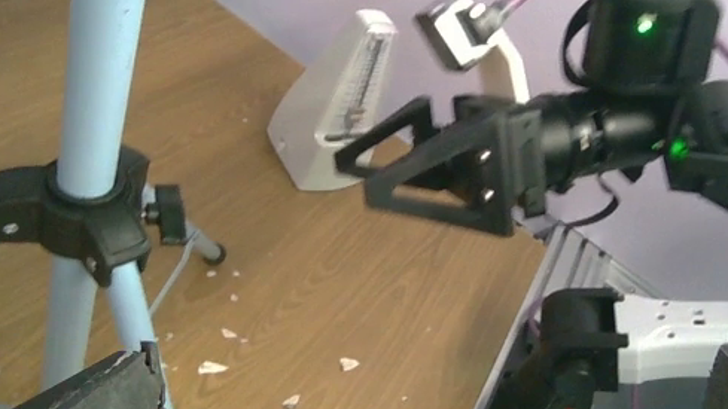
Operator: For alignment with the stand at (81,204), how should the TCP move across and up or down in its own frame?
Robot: 5.0 inches left, 1.2 inches down
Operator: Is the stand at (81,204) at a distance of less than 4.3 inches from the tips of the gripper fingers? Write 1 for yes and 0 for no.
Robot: 0
